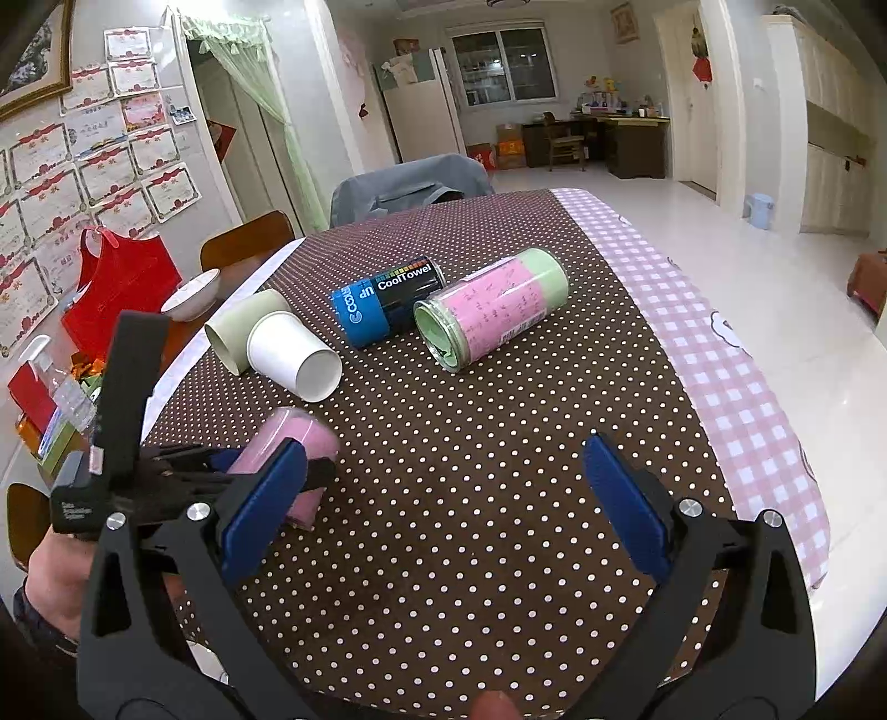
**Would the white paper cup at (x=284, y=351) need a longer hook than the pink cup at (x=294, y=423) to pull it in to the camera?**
Yes

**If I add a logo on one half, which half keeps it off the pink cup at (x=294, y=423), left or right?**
Right

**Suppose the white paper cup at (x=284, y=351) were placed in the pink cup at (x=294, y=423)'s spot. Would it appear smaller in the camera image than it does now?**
No

